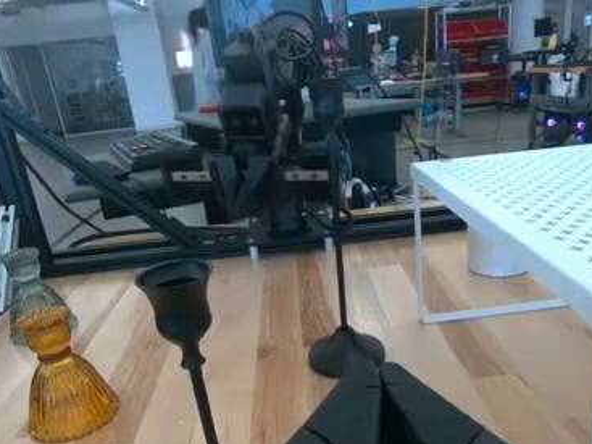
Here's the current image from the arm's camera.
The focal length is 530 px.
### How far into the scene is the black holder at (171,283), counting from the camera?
213 millimeters

